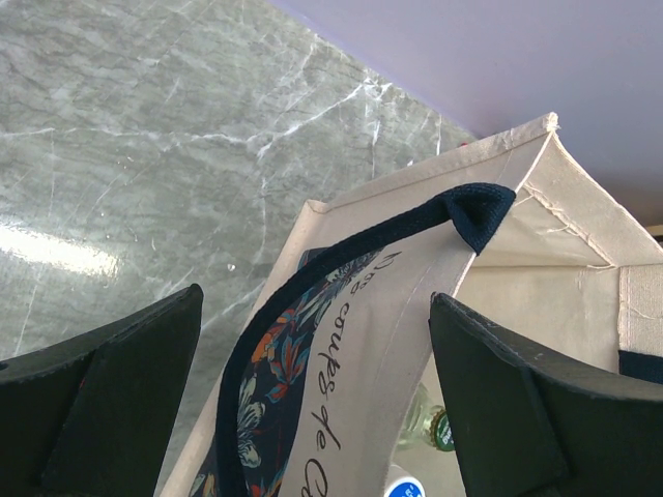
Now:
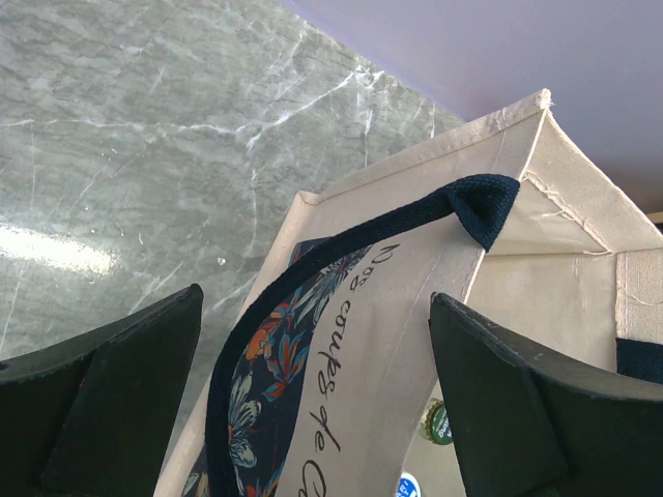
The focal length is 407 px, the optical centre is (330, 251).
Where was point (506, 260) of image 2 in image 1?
[510, 272]
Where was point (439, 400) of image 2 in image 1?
[443, 406]
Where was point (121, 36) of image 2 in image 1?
[139, 48]
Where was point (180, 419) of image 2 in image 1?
[187, 422]
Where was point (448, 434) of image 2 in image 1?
[451, 440]
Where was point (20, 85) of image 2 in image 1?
[42, 95]
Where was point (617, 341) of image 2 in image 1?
[620, 353]
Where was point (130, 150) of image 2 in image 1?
[145, 158]
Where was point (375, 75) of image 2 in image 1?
[383, 86]
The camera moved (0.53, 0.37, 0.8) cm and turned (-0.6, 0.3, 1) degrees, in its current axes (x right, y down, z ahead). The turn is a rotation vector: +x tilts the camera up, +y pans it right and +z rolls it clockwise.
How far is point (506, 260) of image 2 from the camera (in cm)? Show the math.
Same point in image 1: (510, 272)
Lens distortion: small
With the camera's turn undone = (510, 272) rotated by (0.6, -0.3, -1) degrees = (508, 265)
Disparity in y = 265 − 260 = 5 px, too small to triangulate
Depth by eye ≈ 32.9 cm
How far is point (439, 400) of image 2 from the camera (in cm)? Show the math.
Same point in image 1: (443, 406)
Lens distortion: small
With the camera's turn undone = (443, 406) rotated by (0.6, -0.3, -1) degrees = (443, 399)
Disparity in x = 443 − 439 = 4 px, too small to triangulate
Depth by eye ≈ 27.2 cm
